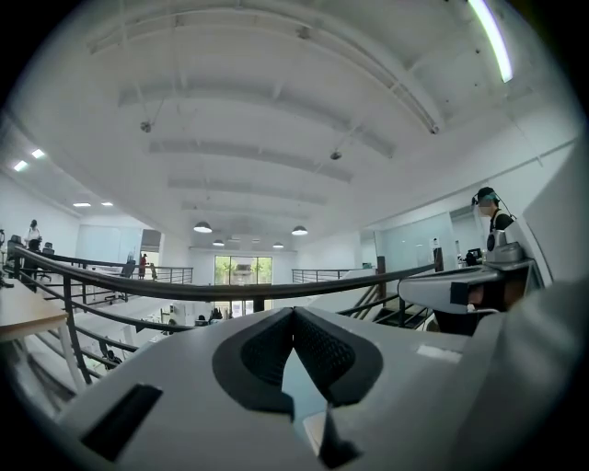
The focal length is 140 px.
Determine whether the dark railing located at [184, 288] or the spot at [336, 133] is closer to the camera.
the dark railing located at [184, 288]
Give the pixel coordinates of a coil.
coil not found
